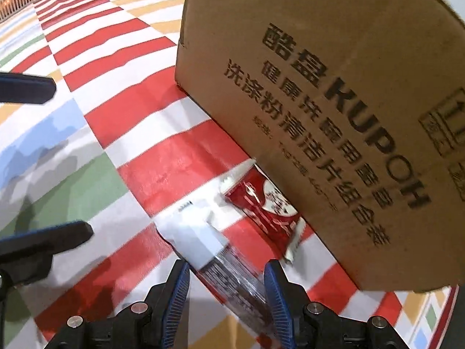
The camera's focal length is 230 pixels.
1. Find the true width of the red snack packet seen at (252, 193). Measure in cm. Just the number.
2.4
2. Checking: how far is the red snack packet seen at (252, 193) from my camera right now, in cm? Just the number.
13.1
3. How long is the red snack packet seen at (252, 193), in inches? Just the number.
2.2
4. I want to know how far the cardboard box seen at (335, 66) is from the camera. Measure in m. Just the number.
0.066
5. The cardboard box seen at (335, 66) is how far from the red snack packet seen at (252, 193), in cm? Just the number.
8.4
